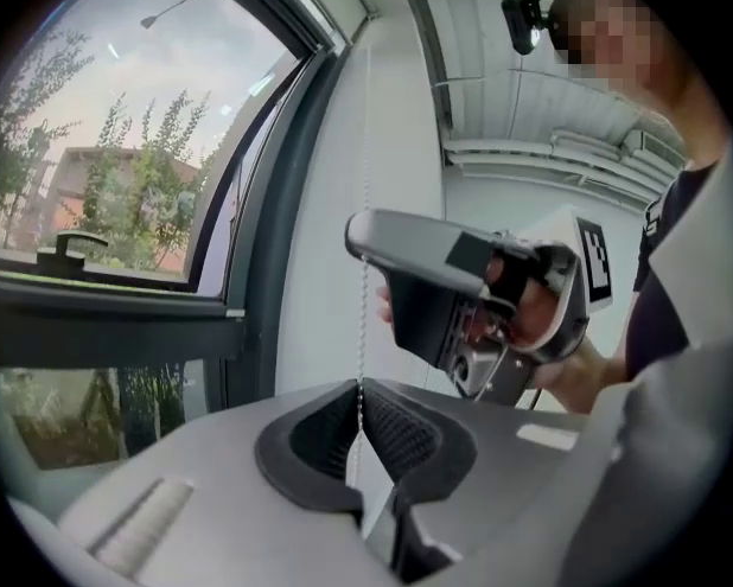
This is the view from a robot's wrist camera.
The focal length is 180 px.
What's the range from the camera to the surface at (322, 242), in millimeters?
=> 266 mm
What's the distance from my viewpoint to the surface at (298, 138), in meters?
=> 0.270 m
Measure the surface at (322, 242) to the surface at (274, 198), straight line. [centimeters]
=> 12.5 cm
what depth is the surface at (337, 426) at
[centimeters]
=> 8.1 cm
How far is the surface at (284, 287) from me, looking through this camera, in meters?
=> 0.292 m
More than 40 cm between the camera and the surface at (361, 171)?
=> no
